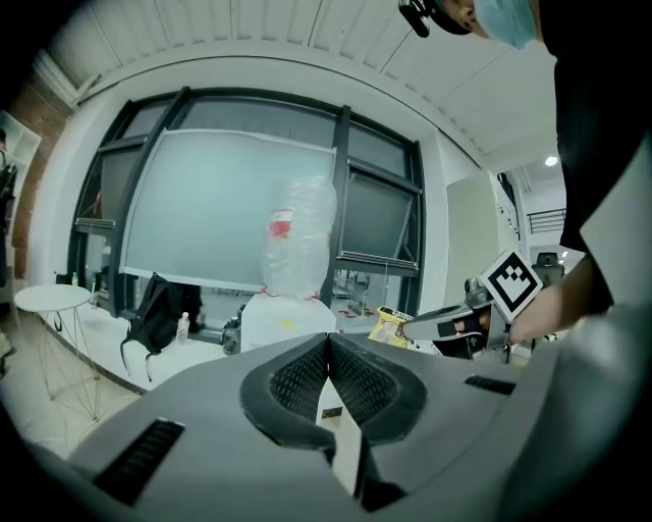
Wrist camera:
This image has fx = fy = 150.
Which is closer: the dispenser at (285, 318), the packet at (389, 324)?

The packet

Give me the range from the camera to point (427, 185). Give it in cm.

141.7 cm

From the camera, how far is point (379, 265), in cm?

127.3 cm

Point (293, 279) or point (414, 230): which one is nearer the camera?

Point (293, 279)

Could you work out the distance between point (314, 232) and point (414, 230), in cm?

138.2 cm

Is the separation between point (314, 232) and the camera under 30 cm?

Nope

